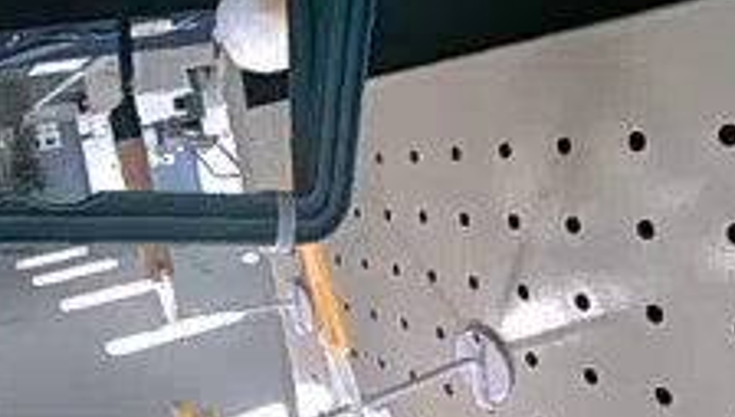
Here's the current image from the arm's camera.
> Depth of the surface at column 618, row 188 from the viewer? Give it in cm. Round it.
Roughly 25 cm.
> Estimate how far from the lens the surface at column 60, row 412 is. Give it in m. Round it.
Depth: 3.48 m.
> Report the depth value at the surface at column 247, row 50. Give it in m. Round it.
It's 0.28 m away.
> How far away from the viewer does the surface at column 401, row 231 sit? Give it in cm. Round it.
Around 36 cm.
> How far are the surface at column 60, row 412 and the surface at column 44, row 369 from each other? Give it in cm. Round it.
About 31 cm apart.
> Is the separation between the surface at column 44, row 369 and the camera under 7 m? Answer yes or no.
yes
